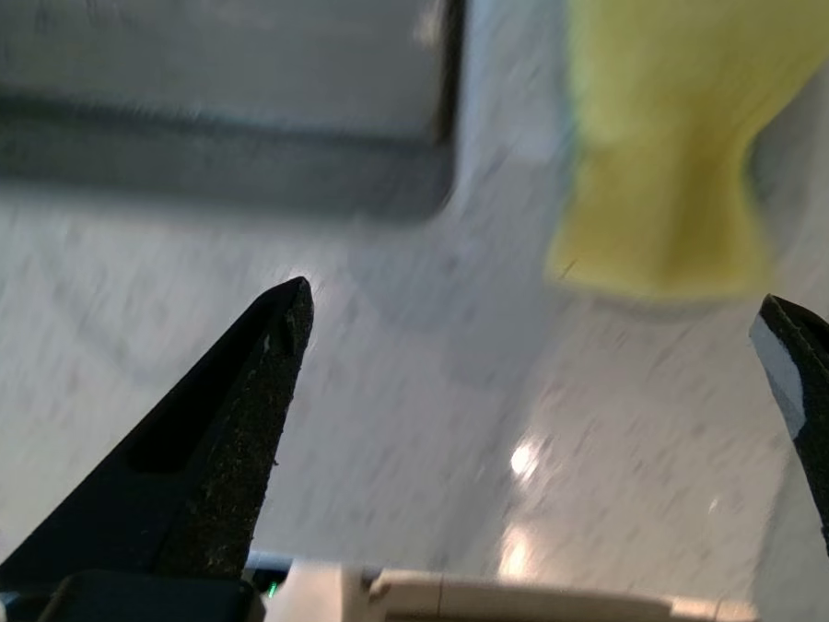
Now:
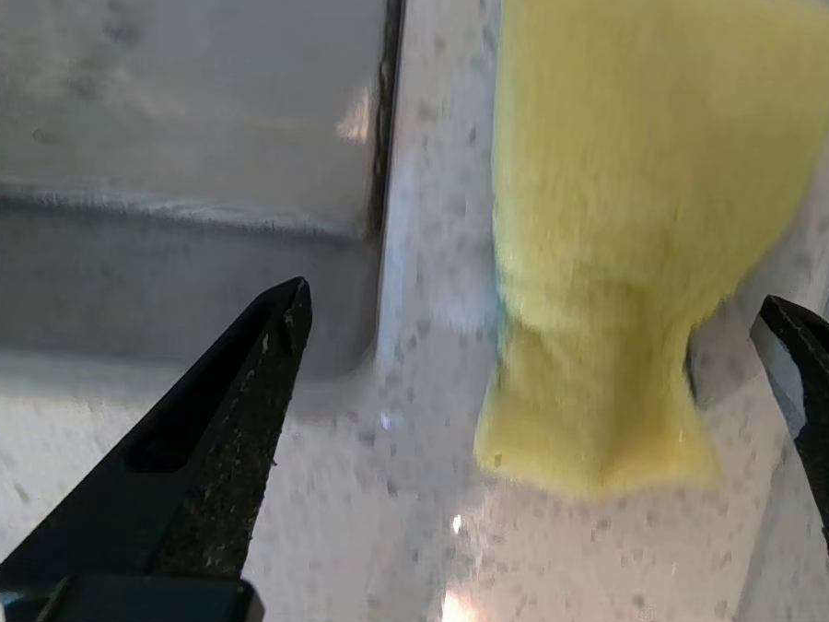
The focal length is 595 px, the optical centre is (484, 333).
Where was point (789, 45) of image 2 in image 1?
out of view
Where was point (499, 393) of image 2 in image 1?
[568, 216]
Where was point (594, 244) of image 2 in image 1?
[659, 58]
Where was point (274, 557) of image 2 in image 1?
[364, 378]
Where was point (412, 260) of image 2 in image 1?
[487, 94]
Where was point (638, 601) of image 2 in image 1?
[698, 429]
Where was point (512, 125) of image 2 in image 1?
out of view
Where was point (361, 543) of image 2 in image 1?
[442, 365]
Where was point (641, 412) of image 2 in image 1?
[703, 223]
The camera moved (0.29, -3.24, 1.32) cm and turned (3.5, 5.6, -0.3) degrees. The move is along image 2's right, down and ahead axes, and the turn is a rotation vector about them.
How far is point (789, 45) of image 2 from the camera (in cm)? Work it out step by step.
Match in image 1: out of view, so can't triangulate
Estimated depth ≈ 12.0 cm
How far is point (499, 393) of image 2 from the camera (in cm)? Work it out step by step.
Match in image 1: (568, 216)
Lens distortion: small
With the camera's turn undone = (568, 216) rotated by (-3.5, -5.6, 0.3) degrees = (509, 255)
Disparity in y = 255 - 393 = -138 px
Pixels from centre = 255 - 333 = -78 px
Depth = (focal length · move down - pixels from centre · move ahead) / disparity = (595 · (-3.24) - (-78) · 1.32) / (-138) = (-1927.8 - (-102.96)) / (-138) = -1824.84 / (-138) = 13.2 cm
